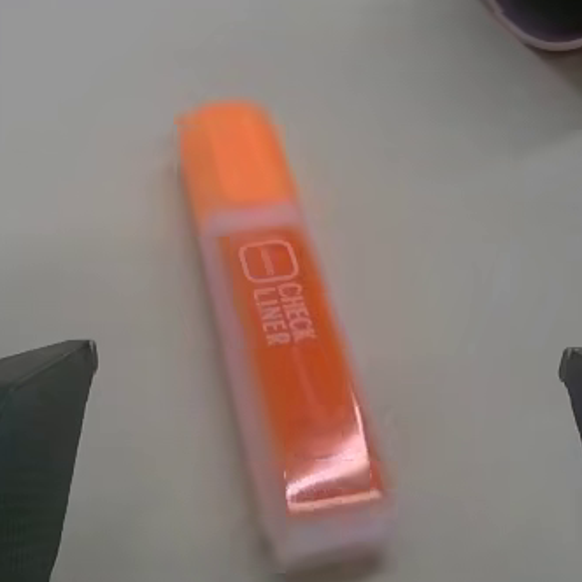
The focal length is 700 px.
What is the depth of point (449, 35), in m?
0.238
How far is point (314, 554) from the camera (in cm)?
12.5
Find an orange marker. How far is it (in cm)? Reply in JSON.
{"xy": [311, 451], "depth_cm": 13.0}
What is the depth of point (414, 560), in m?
0.127
